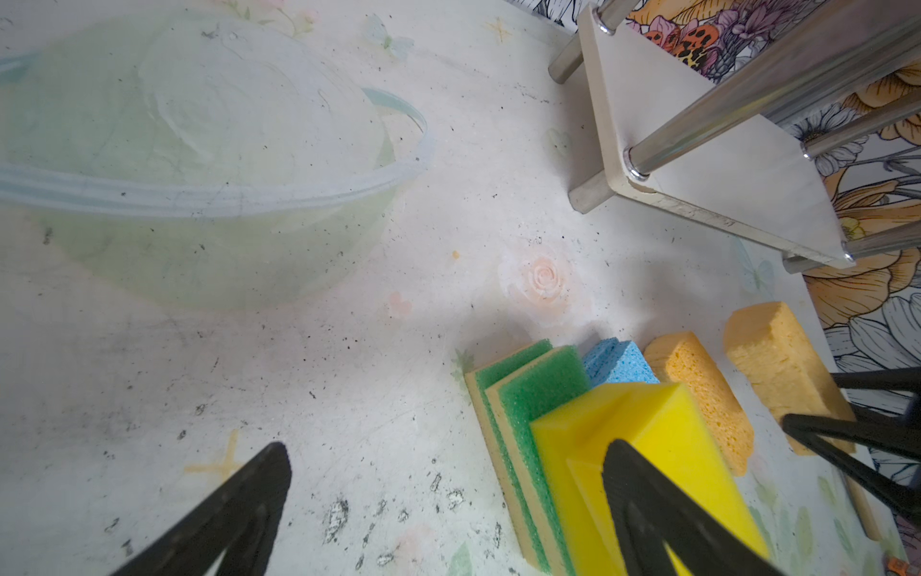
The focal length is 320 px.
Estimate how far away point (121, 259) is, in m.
0.162
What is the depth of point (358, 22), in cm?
27.3
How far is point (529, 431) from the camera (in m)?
0.187
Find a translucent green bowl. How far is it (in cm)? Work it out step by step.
Pixel: (199, 174)
Endpoints: (115, 283), (267, 27)
Apparent size = √((267 − 115)² + (283 − 27)²) = 298 px
Physical size ≈ 18.8 cm
Depth = focal length × physical size / apparent size = 320 × 18.8 / 298 = 20.2 cm
